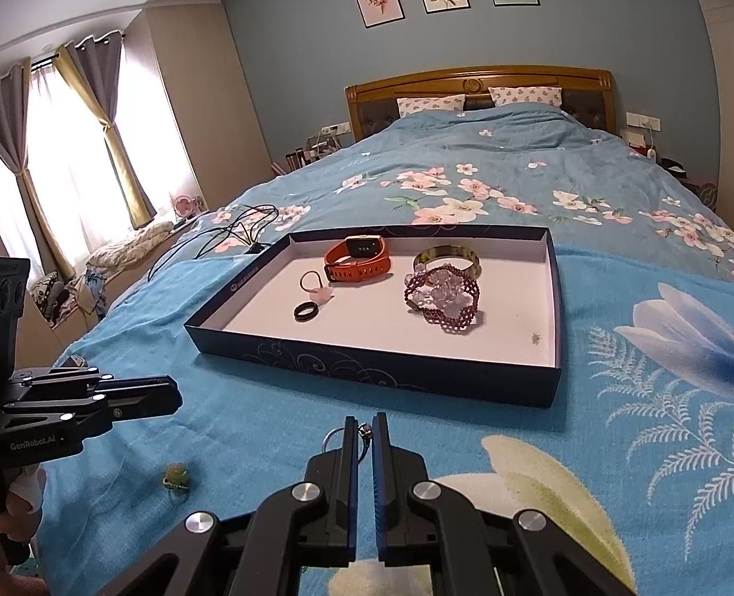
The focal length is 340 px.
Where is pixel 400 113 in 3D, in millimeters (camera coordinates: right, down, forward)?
(216, -1221, 1988)

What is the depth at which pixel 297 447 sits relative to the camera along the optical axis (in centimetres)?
18.3

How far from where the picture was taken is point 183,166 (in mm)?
2192

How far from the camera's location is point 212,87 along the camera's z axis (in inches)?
85.28

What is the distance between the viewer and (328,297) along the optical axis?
12.29 inches

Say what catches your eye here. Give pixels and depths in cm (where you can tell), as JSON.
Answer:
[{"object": "tiny stud", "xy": [536, 339], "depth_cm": 21.3}, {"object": "thin metal ring", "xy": [333, 438]}]

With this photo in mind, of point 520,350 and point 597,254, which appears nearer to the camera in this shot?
point 520,350

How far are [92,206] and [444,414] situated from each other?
271.3 cm

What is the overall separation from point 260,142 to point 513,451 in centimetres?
312.7

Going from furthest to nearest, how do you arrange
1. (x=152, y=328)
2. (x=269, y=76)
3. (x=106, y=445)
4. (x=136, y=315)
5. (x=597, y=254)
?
(x=269, y=76), (x=136, y=315), (x=152, y=328), (x=597, y=254), (x=106, y=445)

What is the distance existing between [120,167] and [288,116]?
4.609 feet

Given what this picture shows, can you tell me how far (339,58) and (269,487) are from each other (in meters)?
2.699

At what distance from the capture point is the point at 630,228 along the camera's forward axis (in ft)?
1.642

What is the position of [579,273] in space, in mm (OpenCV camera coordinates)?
(188, -27, 259)

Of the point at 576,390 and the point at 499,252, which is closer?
the point at 576,390

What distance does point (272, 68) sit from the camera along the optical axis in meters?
2.291

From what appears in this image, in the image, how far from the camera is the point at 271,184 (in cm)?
129.6

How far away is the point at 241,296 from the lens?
34.2 cm
